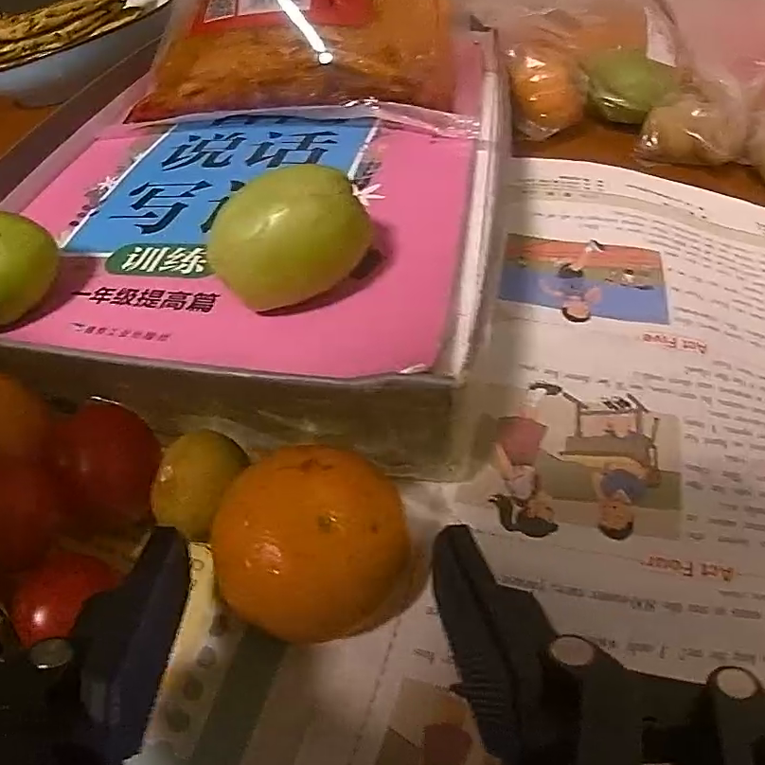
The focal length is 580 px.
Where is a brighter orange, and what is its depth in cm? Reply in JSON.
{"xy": [307, 536], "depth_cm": 10.7}
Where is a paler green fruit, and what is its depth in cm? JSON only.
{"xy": [296, 228], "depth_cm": 15.4}
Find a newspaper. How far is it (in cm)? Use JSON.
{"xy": [748, 451], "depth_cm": 13.4}
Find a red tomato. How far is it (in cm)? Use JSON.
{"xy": [48, 600], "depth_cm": 11.1}
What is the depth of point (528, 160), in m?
0.239
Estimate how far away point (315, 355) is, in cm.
16.4
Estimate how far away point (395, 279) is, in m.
0.182
